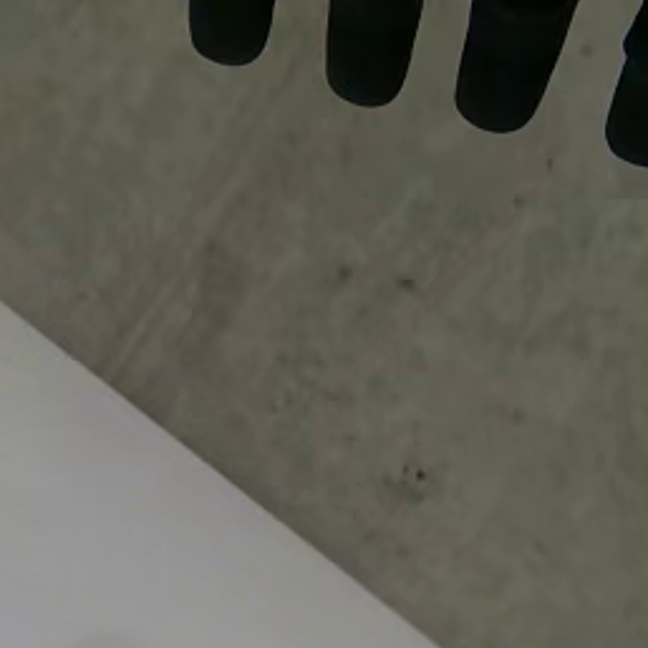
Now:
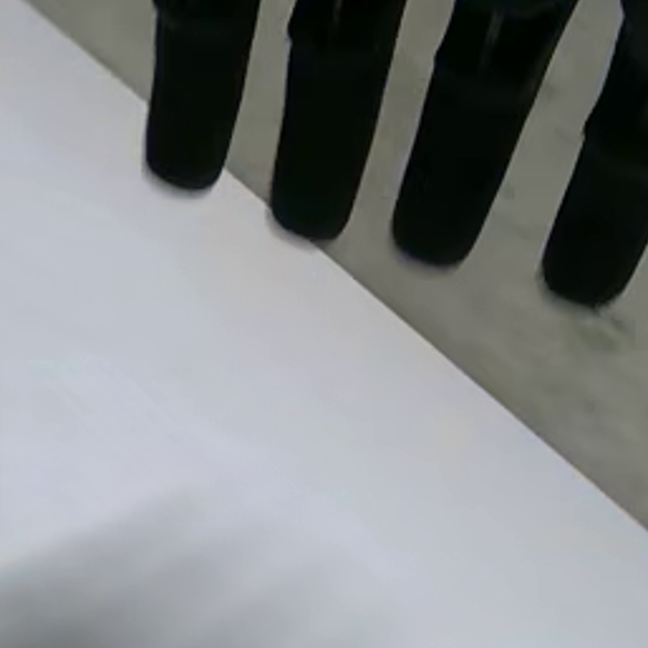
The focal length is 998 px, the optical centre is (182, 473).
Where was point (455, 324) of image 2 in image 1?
[276, 480]
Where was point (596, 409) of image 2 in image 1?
[409, 555]
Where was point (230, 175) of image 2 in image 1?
[59, 347]
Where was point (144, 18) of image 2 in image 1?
out of view
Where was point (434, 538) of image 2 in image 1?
out of view
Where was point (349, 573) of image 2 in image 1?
out of view
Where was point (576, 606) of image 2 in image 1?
out of view
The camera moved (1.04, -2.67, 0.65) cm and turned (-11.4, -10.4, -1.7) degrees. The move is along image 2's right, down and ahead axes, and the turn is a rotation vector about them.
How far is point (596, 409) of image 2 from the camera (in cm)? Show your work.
Same point in image 1: (409, 555)
Lens distortion: small
Without the rotation = (409, 555) rotated by (11.4, 10.4, 1.7) degrees = (612, 364)
Parallax in y = 364 - 409 = -45 px
Pixels from centre = 364 - 473 = -109 px
Depth = (focal length * move down - pixels from centre * move ahead) / parallax = (998 * (-2.67) - (-109) * 0.65) / (-45) = (-2664.66 - (-70.85)) / (-45) = -2593.81 / (-45) = 57.6 cm
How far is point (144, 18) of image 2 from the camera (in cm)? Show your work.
Same point in image 1: out of view, so can't triangulate
Depth ~ 67.4 cm
